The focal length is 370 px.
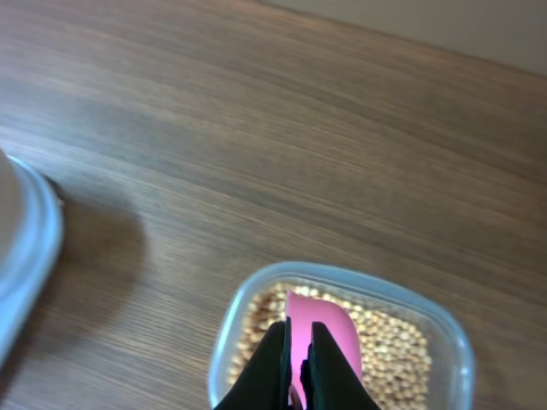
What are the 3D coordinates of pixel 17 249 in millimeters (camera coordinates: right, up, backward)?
(-192, -34, -290)

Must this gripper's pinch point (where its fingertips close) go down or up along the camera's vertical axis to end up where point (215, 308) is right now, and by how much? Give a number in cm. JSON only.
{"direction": "down", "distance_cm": 5.1}

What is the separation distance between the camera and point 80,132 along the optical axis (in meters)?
0.369

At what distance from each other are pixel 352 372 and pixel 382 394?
22.9 cm

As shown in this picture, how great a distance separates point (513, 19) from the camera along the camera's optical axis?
34.3 centimetres

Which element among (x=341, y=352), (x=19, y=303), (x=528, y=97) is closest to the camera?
(x=341, y=352)

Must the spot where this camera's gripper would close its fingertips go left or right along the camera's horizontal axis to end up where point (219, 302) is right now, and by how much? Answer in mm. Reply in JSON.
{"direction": "left", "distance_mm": 51}

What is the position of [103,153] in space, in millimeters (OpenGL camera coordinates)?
(-161, 49, -361)

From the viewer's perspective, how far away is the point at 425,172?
34.9 cm

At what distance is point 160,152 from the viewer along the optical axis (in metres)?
0.360

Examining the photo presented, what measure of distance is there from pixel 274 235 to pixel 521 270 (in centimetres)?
22.4

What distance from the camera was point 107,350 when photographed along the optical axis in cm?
30.1

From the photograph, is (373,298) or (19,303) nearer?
(373,298)

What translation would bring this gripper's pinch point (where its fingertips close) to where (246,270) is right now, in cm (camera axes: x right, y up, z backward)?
(-2.9, -2.2, -22.6)

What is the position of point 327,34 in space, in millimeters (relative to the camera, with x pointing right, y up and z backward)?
(61, 190, -406)

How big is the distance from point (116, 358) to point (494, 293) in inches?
12.56

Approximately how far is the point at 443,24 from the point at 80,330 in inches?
17.62

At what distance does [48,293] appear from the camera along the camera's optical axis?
317mm

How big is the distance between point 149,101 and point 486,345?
38.3 centimetres

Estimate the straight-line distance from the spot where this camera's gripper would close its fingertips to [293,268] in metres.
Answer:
0.155

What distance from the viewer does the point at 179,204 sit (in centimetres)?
34.2

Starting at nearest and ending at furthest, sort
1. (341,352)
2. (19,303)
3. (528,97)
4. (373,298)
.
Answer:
(341,352) → (373,298) → (19,303) → (528,97)

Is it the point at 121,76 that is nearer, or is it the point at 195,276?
the point at 195,276

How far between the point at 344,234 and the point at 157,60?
0.266 m

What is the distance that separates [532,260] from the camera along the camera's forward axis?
318 millimetres

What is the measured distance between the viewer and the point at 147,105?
378mm

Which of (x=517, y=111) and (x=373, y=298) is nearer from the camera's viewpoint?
(x=373, y=298)
